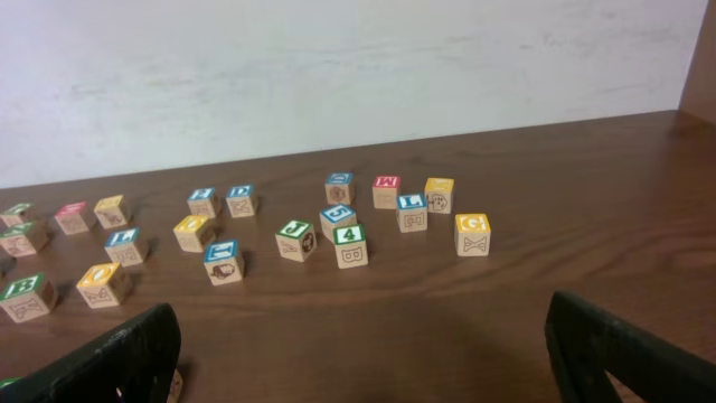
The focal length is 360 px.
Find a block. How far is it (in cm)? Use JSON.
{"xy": [28, 297], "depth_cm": 33.8}
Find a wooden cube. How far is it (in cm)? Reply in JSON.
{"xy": [105, 283], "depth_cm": 33.8}
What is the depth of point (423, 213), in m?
0.39
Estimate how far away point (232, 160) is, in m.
0.63
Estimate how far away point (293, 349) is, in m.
0.29
